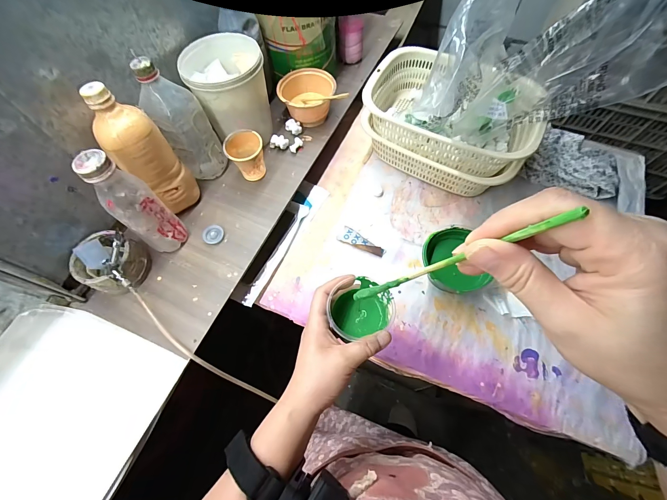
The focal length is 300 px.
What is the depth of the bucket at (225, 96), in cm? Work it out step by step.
Edge pixels: (223, 32), (223, 140)
True span ~ 20.2 cm
Span in the image = 140 - 32 = 108 px
Distance = focal length * true span / span in the image = 300 * 20.2 / 108 = 56.1 cm
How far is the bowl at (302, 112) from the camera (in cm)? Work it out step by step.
Edge pixels: (276, 90), (336, 90)
True span ~ 12.6 cm
Span in the image = 336 - 276 = 60 px
Distance = focal length * true span / span in the image = 300 * 12.6 / 60 = 63.0 cm
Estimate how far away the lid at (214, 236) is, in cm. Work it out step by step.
Edge pixels: (201, 234), (224, 234)
True span ~ 3.9 cm
Span in the image = 224 - 201 = 23 px
Distance = focal length * true span / span in the image = 300 * 3.9 / 23 = 50.9 cm
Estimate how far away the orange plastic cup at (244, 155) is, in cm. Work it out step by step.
Edge pixels: (248, 130), (248, 181)
True span ~ 9.4 cm
Span in the image = 181 - 130 = 51 px
Distance = focal length * true span / span in the image = 300 * 9.4 / 51 = 55.3 cm
